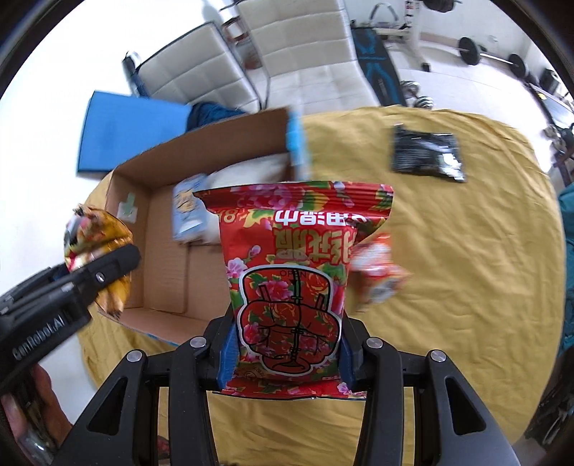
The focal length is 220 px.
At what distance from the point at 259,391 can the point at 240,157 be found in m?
0.28

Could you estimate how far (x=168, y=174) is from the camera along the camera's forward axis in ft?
1.08

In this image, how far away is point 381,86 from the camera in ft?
2.97

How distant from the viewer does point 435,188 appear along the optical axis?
0.25m

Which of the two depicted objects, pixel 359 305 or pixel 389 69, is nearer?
pixel 359 305

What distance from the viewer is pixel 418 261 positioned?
0.24m

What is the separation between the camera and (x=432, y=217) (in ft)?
0.79

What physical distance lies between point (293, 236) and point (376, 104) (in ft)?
2.47

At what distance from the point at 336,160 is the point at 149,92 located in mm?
863

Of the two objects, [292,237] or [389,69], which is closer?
[292,237]

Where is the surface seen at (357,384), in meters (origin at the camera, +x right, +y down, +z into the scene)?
(0.025, 0.050, 0.063)

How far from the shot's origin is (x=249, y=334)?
91mm

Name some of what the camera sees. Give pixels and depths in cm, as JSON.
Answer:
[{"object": "yellow cloth", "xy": [466, 269], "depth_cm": 21.4}, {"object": "blurry orange bag", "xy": [377, 280], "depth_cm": 21.6}, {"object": "black bag", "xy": [427, 152], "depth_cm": 24.9}, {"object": "red flower bag", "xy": [298, 265], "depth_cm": 8.1}]

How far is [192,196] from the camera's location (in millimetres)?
307

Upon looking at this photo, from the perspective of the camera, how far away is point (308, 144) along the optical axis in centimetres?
30.4

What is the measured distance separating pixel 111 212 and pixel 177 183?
134 mm

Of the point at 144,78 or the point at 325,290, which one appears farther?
the point at 144,78

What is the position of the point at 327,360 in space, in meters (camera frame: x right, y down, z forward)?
(0.018, 0.053, 0.086)
